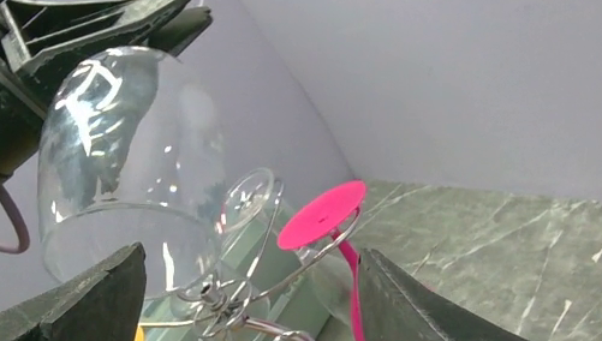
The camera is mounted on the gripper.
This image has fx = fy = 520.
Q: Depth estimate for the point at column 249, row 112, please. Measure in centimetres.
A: 96.1
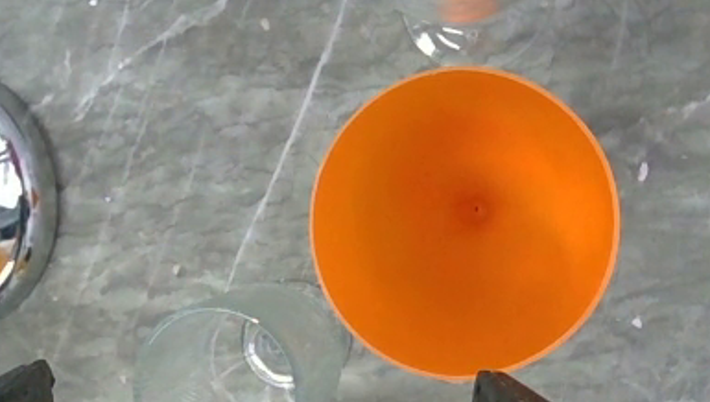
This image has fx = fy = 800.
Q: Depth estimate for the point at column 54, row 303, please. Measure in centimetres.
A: 42.5
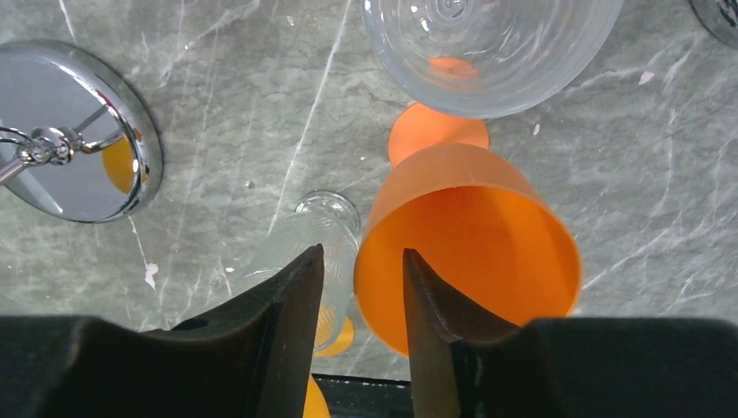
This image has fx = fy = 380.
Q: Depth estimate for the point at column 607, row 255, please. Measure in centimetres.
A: 31.5
